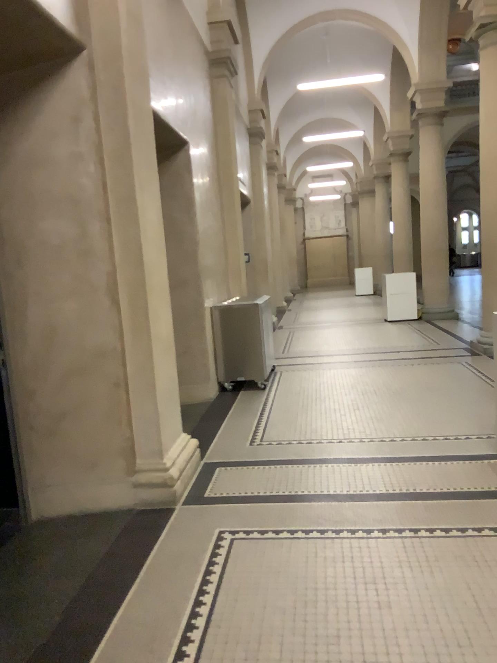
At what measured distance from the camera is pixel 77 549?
292 centimetres

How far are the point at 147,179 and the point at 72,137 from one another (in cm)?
48

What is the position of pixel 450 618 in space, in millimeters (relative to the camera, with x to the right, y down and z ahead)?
(791, 1139, 2145)

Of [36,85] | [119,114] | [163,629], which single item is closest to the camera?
[163,629]

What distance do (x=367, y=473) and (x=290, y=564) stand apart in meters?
1.17

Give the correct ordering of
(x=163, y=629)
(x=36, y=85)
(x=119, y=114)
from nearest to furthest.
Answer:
(x=163, y=629)
(x=36, y=85)
(x=119, y=114)

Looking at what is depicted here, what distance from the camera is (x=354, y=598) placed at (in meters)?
2.32

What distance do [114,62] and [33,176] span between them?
2.78 ft

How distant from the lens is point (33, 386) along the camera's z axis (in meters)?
3.25

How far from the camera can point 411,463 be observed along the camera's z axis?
3723mm

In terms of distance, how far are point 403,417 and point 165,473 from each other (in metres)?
2.26

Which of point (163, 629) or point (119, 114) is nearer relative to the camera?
point (163, 629)

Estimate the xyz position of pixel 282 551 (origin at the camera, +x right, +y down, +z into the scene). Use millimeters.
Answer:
(164, 1116, 2738)

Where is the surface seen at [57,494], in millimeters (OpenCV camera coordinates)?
(-1182, 1013, 3344)

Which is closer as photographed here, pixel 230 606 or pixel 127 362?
pixel 230 606

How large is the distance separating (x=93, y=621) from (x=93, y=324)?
1620 millimetres

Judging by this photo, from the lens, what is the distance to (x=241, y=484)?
11.9 ft

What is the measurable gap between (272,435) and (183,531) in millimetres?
1637

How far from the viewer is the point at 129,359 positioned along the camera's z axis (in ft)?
11.0

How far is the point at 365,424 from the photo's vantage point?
462 cm

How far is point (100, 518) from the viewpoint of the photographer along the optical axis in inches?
129

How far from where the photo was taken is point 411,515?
118 inches
